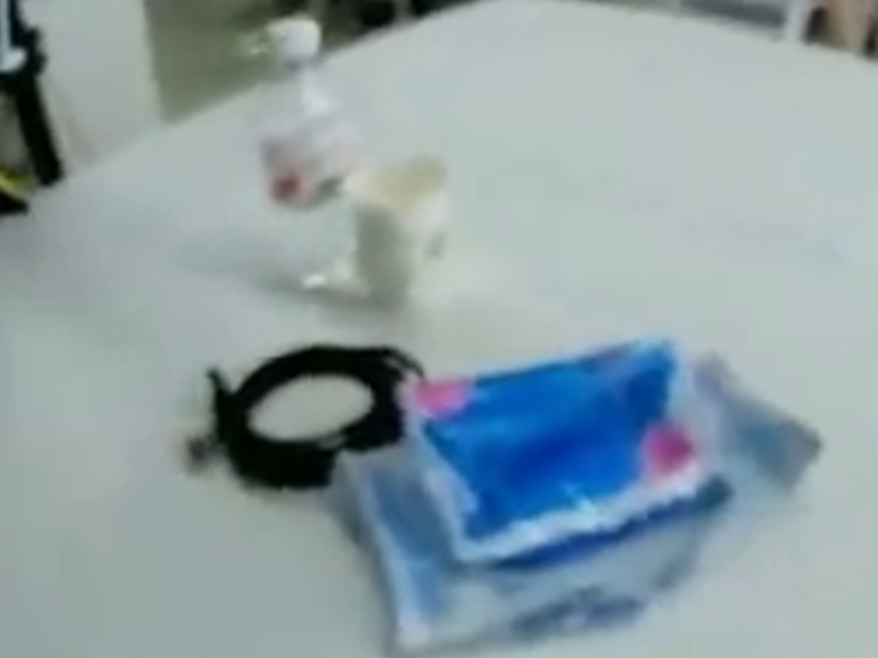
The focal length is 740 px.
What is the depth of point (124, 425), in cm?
39.4
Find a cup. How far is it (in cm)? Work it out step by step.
Location: (397, 201)
Opposite edges: (353, 237), (447, 225)
Size in pixels = √((447 − 353)² + (237 − 225)²) = 95 px
True size ≈ 5.6 cm
Distance from the camera = focal length × true size / size in pixels = 740 × 5.6 / 95 = 43.6 cm
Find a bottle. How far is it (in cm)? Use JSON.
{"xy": [306, 138], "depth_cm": 42.5}
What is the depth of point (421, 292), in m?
0.470
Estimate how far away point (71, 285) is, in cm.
51.6
